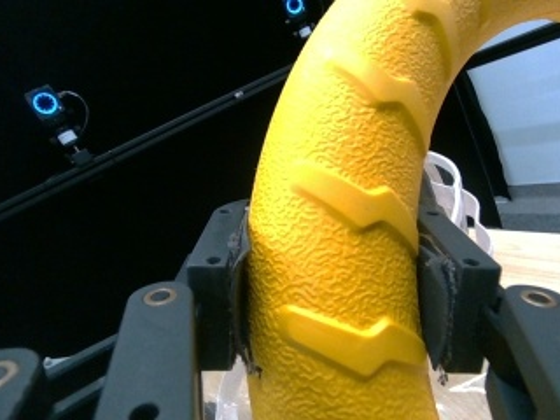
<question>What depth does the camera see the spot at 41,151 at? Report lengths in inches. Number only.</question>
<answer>42.0</answer>
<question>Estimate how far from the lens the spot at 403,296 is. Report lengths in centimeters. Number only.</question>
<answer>7.6</answer>
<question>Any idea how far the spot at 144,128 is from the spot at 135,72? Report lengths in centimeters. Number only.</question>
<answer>16.7</answer>
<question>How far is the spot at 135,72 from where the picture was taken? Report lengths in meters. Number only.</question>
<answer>1.154</answer>
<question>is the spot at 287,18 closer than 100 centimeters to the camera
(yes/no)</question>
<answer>No.</answer>
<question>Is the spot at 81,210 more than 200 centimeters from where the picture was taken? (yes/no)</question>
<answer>No.</answer>
